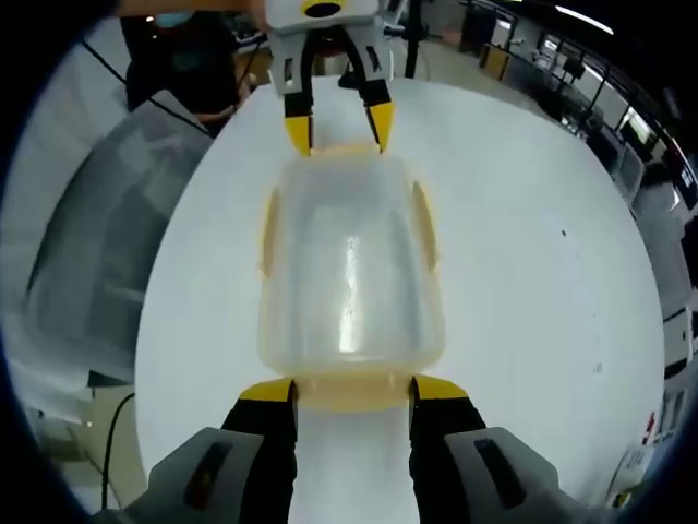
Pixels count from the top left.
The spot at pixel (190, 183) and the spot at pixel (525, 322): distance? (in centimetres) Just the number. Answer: 49.0
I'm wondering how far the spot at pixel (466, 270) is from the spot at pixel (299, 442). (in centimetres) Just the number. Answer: 22.9
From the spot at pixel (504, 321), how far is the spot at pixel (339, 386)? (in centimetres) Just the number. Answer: 18.1
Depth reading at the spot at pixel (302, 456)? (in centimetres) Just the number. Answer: 14.7
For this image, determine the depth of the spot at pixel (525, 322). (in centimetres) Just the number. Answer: 19.2
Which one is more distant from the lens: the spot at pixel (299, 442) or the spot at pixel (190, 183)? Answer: spot at pixel (190, 183)
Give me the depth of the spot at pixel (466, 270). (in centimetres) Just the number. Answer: 21.8
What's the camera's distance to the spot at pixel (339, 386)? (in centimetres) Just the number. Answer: 11.1
